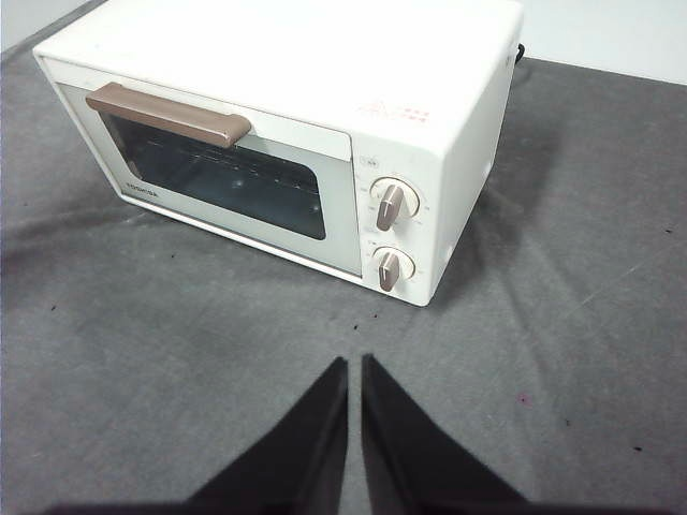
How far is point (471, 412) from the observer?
39.8cm

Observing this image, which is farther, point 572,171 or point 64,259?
point 572,171

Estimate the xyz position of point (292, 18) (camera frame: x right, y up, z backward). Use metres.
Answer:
(-0.049, 0.197, -0.404)

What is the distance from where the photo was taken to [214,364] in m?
0.439

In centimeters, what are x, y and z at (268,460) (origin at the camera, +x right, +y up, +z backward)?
(-1.3, -3.2, -7.5)

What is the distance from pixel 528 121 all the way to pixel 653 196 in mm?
175

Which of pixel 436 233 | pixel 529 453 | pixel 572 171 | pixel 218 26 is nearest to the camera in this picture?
pixel 436 233

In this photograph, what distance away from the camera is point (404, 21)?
389 mm

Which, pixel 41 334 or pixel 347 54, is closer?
pixel 347 54

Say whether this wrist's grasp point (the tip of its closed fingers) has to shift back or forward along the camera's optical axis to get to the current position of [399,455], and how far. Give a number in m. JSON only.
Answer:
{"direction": "back", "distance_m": 0.047}

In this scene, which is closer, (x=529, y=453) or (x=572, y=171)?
(x=529, y=453)

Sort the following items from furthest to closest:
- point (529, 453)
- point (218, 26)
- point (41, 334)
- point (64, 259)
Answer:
point (64, 259)
point (41, 334)
point (218, 26)
point (529, 453)

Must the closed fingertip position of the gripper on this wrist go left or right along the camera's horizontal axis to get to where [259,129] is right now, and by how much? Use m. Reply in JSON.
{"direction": "left", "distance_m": 0.069}

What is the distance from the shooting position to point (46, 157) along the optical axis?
639mm

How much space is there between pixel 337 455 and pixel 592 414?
361 millimetres

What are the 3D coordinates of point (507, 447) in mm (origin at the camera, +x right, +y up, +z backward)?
(121, -150, -379)

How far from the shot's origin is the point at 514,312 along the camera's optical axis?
1.485ft

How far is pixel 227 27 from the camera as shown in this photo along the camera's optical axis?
40.2 cm

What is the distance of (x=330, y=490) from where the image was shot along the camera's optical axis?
0.091m

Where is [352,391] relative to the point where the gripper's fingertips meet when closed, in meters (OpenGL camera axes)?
(-0.001, -0.086, -0.291)

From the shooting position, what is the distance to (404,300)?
18.45 inches

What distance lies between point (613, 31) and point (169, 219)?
0.619 m

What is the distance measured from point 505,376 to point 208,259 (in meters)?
0.317

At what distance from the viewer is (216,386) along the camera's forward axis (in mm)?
426

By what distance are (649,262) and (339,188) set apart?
12.92 inches

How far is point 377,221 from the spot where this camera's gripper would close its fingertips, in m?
0.223

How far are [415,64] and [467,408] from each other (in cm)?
27.3
